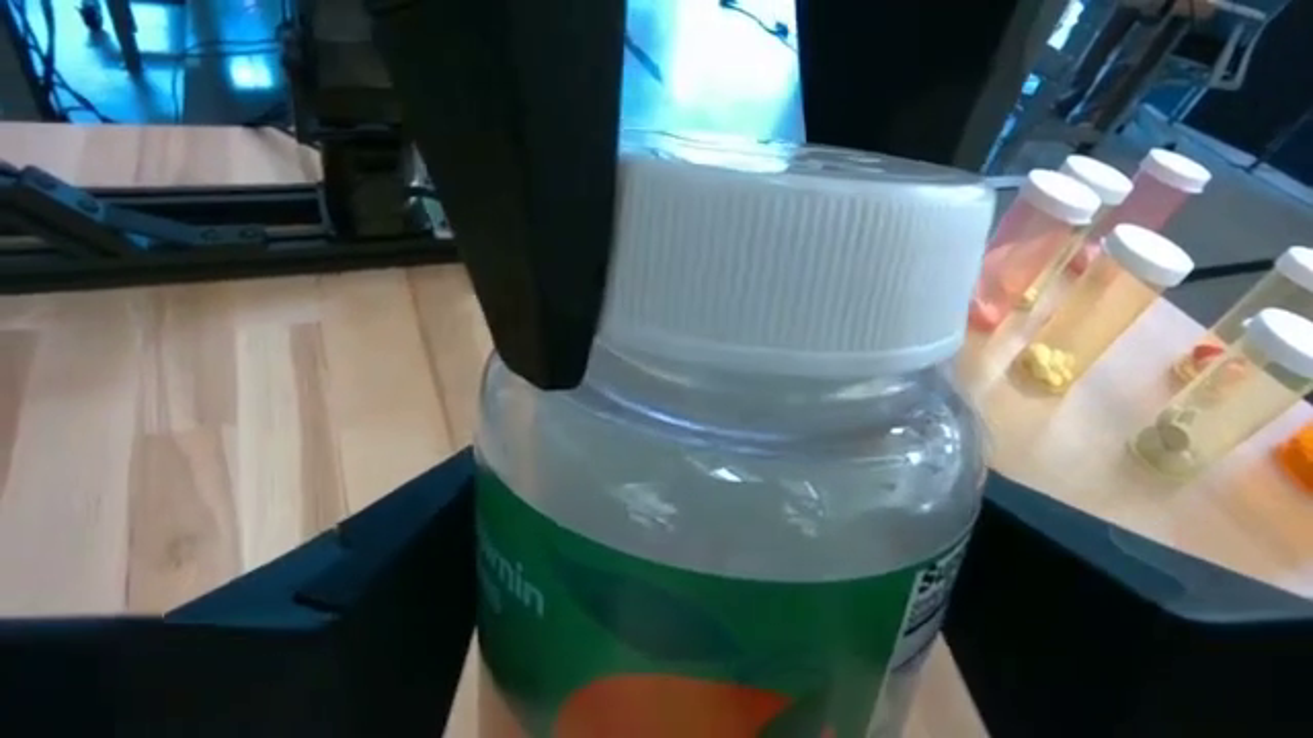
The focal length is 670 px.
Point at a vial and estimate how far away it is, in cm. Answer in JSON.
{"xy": [1252, 386], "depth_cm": 20.5}
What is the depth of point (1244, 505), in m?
0.230
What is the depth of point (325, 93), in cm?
33.3
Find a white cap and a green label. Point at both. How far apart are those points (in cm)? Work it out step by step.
White cap: pixel (794, 263), depth ≈ 5.9 cm
Green label: pixel (637, 646), depth ≈ 6.7 cm
Gap across the image ≈ 4.0 cm
Depth gap = 6.7 - 5.9 = 0.8 cm
Distance = √(gap across the image² + depth gap²) = √(4.0² + 0.8²) = 4.1 cm
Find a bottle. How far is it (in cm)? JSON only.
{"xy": [727, 495], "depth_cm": 6.4}
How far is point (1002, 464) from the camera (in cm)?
21.5
